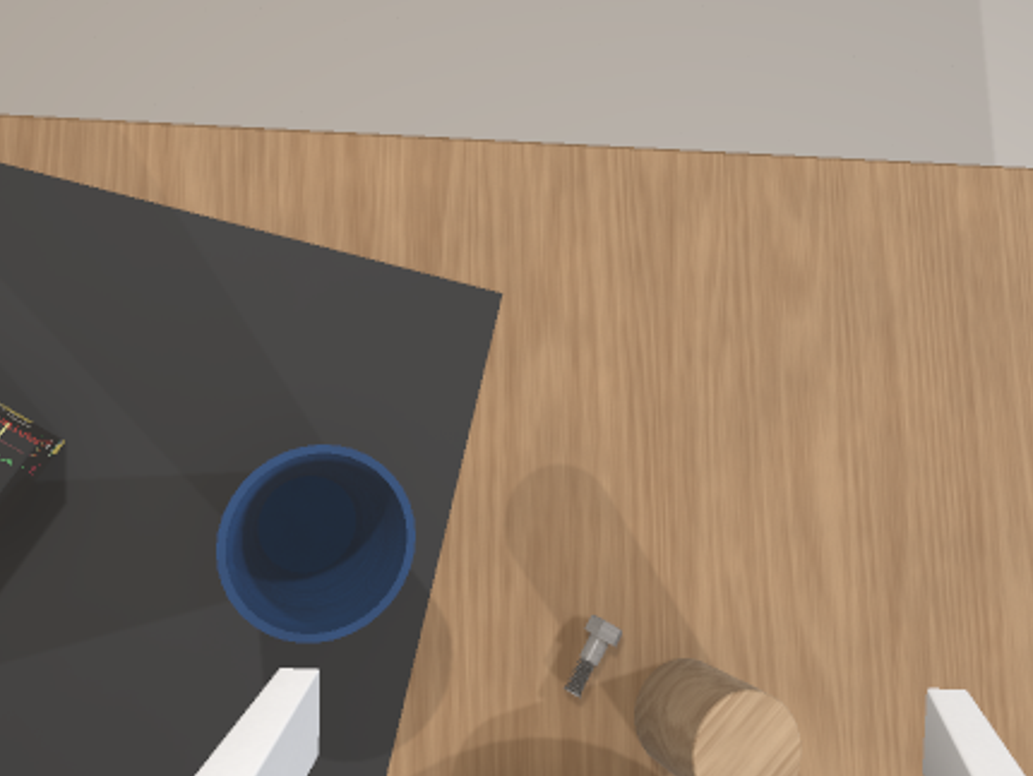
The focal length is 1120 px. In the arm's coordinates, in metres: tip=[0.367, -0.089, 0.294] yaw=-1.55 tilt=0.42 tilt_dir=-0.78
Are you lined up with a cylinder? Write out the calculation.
Cylinder: at (717, 731)
Spot straight below the gripper: (379, 538)
Offset right in the picture ~ 0.143 m
Offset up in the picture ~ -0.074 m
Picture right, in the arm's axes = (cos(yaw), sin(yaw)) = (cos(-1.55), sin(-1.55)) = (0.021, -1.000)
Picture up, in the arm's axes = (-sin(yaw), cos(yaw)) = (1.000, 0.021)
Move = offset right * picture right + offset up * picture up = 0.143 * (0.021, -1.000) + (-0.074) * (1.000, 0.021) = (-0.071, -0.145) m
Target = tip + move = (0.367, -0.089) + (-0.071, -0.145) = (0.296, -0.234) m
Length of the move = sqrt((-0.071)**2 + (-0.145)**2) = 0.161 m
Lined up (within 0.02 m)? 0.161 >= 0.02, so no
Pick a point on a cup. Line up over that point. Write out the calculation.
Cup: at (315, 544)
Spot straight below the gripper: (379, 538)
Offset right in the picture ~ -0.021 m
Offset up in the picture ~ -0.007 m
Picture right, in the arm's axes = (cos(yaw), sin(yaw)) = (cos(-1.55), sin(-1.55)) = (0.021, -1.000)
Picture up, in the arm's axes = (-sin(yaw), cos(yaw)) = (1.000, 0.021)
Move = offset right * picture right + offset up * picture up = -0.021 * (0.021, -1.000) + (-0.007) * (1.000, 0.021) = (-0.007, 0.021) m
Target = tip + move = (0.367, -0.089) + (-0.007, 0.021) = (0.360, -0.068) m
Length of the move = sqrt((-0.007)**2 + 0.021**2) = 0.022 m
Lined up before moving (within 0.02 m)? 0.022 >= 0.02, so no
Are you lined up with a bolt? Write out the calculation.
Bolt: at (592, 652)
Spot straight below the gripper: (379, 538)
Offset right in the picture ~ 0.107 m
Offset up in the picture ~ -0.053 m
Picture right, in the arm's axes = (cos(yaw), sin(yaw)) = (cos(-1.55), sin(-1.55)) = (0.021, -1.000)
Picture up, in the arm's axes = (-sin(yaw), cos(yaw)) = (1.000, 0.021)
Move = offset right * picture right + offset up * picture up = 0.107 * (0.021, -1.000) + (-0.053) * (1.000, 0.021) = (-0.051, -0.108) m
Target = tip + move = (0.367, -0.089) + (-0.051, -0.108) = (0.316, -0.197) m
Length of the move = sqrt((-0.051)**2 + (-0.108)**2) = 0.119 m
Lined up (within 0.02 m)? 0.119 >= 0.02, so no
